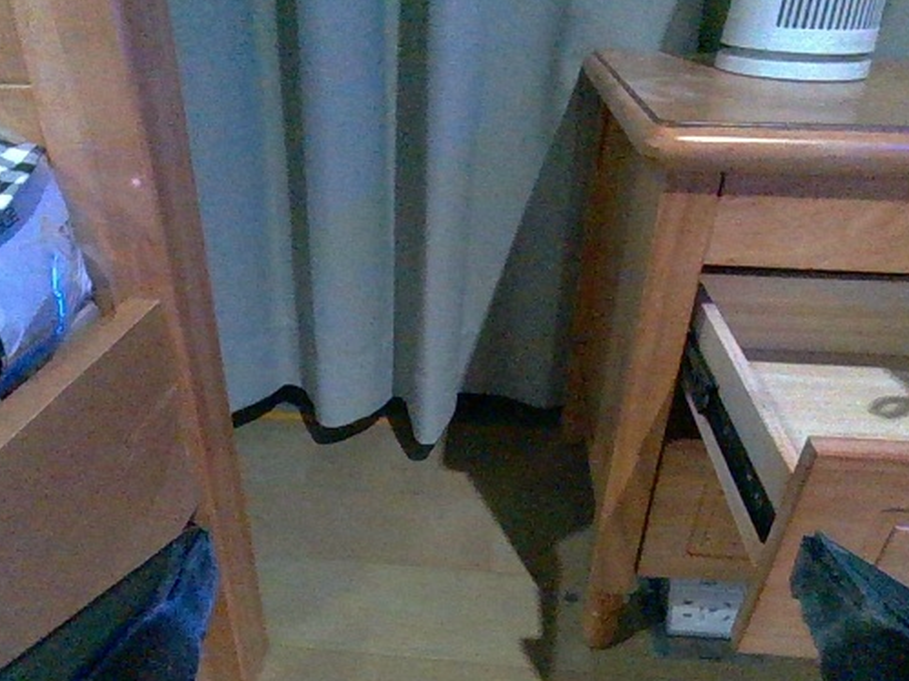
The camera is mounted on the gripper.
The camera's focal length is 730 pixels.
1. Where does the drawer located at <857, 401> sit, left or right, with respect to the gripper?
right
